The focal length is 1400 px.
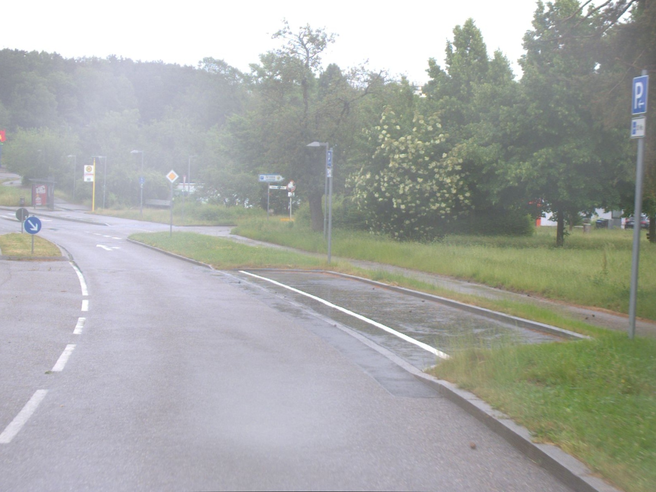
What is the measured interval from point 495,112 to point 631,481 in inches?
1769

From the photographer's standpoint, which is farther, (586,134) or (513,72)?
(513,72)

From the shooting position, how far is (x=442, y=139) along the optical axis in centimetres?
4991

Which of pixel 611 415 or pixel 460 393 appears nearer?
pixel 611 415

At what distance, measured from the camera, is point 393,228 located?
51.4 m

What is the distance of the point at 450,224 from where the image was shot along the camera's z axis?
52.2m

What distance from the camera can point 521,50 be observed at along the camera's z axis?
6102 centimetres

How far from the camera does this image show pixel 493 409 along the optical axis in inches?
426

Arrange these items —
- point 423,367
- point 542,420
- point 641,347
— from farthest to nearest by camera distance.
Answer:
point 641,347 → point 423,367 → point 542,420

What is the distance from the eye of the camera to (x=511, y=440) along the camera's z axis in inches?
383

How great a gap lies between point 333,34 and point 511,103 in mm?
10807

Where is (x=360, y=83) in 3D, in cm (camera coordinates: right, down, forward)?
(137, -684, 5940)

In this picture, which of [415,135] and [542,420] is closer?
[542,420]

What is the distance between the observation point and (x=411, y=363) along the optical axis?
49.0 ft

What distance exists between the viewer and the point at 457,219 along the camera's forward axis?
5082 cm

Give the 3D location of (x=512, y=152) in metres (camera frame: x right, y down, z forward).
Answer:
(6.52, -3.29, 49.77)

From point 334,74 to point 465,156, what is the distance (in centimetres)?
1246

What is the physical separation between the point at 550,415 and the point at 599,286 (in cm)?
1924

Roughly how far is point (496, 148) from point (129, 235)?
22521 millimetres

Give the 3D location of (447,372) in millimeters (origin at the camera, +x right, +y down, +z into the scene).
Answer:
(1138, 1195, 13344)

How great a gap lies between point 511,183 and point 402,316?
28.4 metres

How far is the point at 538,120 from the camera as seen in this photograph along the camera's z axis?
49.7 meters

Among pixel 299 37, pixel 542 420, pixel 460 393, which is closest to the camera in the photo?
pixel 542 420
